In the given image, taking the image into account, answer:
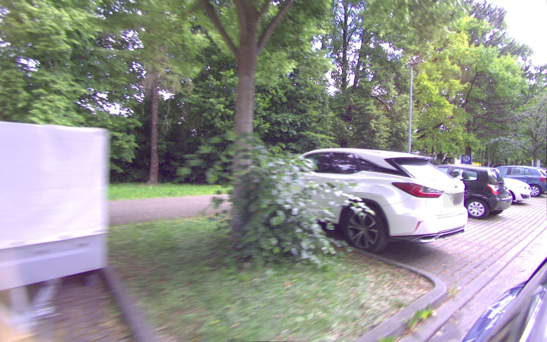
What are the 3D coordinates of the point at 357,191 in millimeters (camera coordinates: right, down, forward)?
(1435, 371, 4658)

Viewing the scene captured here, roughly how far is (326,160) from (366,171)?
3.34ft

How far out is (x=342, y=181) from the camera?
4789 mm

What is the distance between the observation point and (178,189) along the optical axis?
10.7 m

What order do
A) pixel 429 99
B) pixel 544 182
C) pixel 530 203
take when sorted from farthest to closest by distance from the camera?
1. pixel 429 99
2. pixel 544 182
3. pixel 530 203

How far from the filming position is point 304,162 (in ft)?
14.3

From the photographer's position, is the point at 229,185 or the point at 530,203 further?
the point at 530,203

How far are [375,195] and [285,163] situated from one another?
1516 mm

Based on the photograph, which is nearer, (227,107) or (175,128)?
(227,107)

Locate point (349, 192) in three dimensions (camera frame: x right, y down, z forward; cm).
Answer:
(135, 40, 480)

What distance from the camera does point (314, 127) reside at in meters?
15.9

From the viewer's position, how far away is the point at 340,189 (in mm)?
4106

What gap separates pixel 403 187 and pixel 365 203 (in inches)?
32.8

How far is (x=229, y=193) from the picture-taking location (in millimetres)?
3609

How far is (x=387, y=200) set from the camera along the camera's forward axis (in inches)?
167

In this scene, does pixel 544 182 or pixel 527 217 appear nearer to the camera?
pixel 527 217

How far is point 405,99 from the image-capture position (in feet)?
61.7

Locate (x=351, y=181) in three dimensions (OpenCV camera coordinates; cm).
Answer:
(132, 22, 460)

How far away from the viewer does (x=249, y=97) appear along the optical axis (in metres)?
4.10

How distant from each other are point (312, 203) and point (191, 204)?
364cm

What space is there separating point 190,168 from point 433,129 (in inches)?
996

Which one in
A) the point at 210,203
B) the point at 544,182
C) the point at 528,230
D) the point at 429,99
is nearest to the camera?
the point at 210,203

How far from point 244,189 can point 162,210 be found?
12.2 feet
